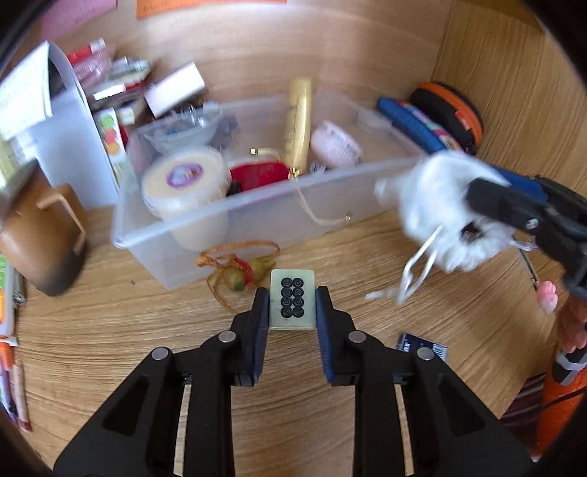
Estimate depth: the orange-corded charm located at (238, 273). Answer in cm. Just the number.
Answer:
15.4
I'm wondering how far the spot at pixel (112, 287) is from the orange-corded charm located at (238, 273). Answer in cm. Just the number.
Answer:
12.5
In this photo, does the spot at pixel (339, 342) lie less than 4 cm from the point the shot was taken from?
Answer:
no
